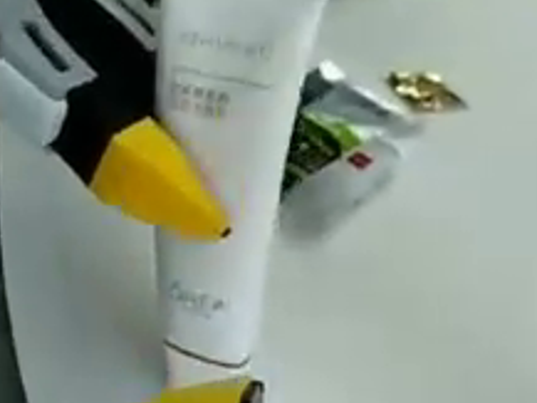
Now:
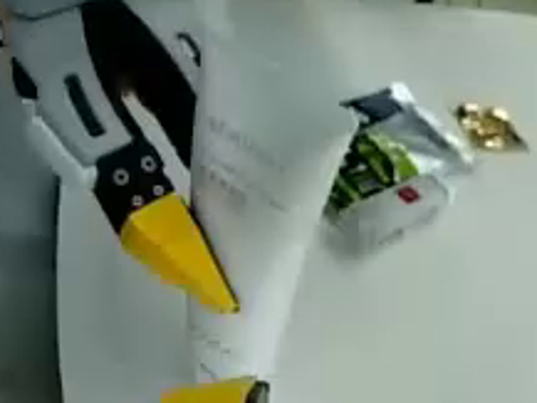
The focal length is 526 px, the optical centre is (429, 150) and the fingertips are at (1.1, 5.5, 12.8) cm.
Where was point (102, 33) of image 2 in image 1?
out of view
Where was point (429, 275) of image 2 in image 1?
[393, 243]
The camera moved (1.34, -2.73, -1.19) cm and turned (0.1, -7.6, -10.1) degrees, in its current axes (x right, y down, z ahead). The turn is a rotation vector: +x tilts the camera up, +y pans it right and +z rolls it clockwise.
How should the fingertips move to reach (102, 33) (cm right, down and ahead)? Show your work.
In image 1: out of view, so can't triangulate
Estimated depth ≈ 17.1 cm
Right of the camera ≈ -12.6 cm
Down from the camera ≈ -4.5 cm
Offset = (right, down, depth) − fingertips = (-12.6, -4.5, 17.1) − (1.1, 5.5, 12.8) = (-13.7, -10.0, 4.3) cm
Would the fingertips close on that exact spot? no
